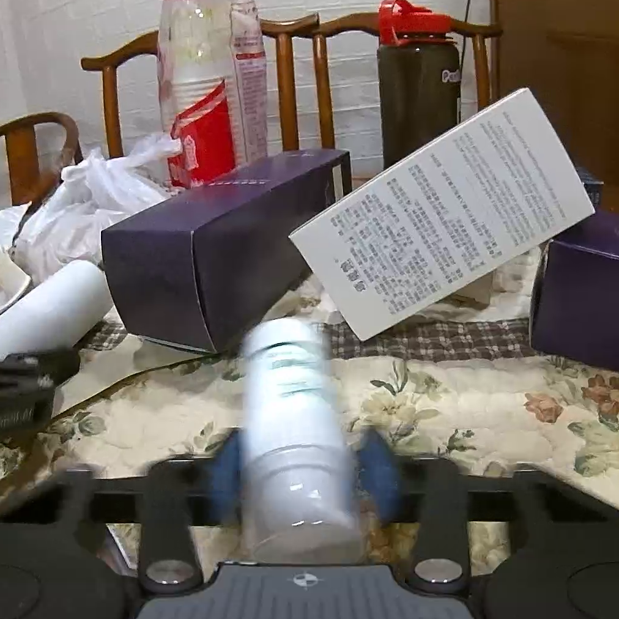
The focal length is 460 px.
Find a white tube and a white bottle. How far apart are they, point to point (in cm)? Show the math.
White tube: at (72, 300), depth ≈ 23.5 cm
White bottle: at (300, 515), depth ≈ 9.6 cm
Difference across the image ≈ 14.3 cm
Depth difference = 23.5 − 9.6 = 13.9 cm
Distance = √(difference across the image² + depth difference²) = √(14.3² + 13.9²) = 19.9 cm
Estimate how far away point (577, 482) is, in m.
0.139
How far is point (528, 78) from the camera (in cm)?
94.7
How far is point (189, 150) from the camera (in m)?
0.352
